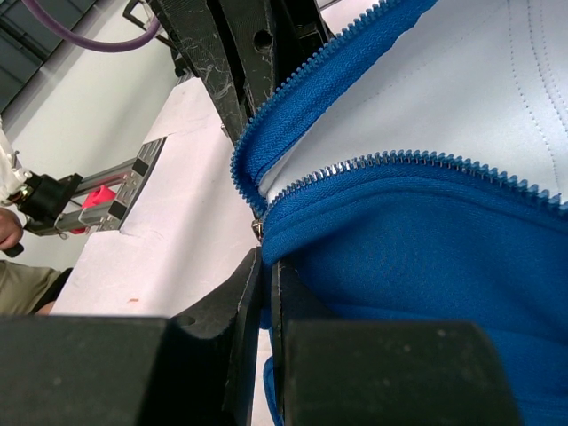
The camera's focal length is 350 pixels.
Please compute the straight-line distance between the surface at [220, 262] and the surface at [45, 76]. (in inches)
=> I'd say 85.7 inches.
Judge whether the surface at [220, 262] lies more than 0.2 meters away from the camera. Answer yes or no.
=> yes
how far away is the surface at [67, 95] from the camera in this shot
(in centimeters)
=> The surface at [67, 95] sits about 204.9 centimeters away.
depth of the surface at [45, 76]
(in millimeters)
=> The surface at [45, 76] sits about 1976 millimeters away.
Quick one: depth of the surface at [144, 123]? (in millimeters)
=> That's 2400 millimeters.
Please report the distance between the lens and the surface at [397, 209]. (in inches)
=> I'd say 5.1 inches.
